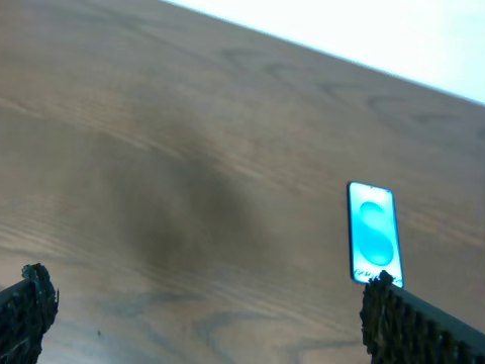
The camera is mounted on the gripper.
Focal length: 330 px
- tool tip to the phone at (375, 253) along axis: 30.6 cm
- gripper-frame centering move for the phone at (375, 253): 23.9 cm right; 22.5 cm down
